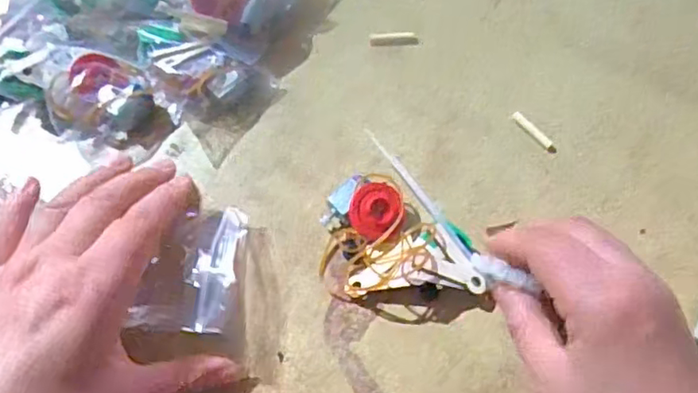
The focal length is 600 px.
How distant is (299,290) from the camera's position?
0.338 m

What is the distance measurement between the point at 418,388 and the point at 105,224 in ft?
0.593

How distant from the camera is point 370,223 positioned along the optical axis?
337 millimetres

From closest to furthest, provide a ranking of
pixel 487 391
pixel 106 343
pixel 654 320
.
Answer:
pixel 654 320 < pixel 106 343 < pixel 487 391

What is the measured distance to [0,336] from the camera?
0.262 m

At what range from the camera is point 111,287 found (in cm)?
27.9

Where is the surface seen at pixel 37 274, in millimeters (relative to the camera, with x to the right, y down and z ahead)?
(-141, 36, 277)

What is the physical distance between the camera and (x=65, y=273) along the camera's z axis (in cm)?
27.5

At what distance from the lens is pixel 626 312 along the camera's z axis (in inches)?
9.47

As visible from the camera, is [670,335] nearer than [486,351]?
Yes

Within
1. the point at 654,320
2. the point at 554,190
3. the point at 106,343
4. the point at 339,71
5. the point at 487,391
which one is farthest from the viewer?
the point at 339,71

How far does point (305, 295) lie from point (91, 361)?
0.113 metres

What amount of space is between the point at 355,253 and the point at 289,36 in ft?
0.500

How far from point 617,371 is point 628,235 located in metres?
0.128

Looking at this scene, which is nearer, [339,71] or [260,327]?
[260,327]

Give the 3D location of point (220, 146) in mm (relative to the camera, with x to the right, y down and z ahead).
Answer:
(-79, -31, 375)

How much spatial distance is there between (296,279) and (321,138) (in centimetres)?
9.1

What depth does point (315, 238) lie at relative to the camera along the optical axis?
349 mm

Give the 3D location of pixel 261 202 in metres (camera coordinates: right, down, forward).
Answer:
(-0.051, 0.004, 0.356)

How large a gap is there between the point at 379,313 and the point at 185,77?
0.178 meters

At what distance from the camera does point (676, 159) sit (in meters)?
0.362

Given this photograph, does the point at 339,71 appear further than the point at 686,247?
Yes

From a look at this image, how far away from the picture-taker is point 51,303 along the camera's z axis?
0.267m
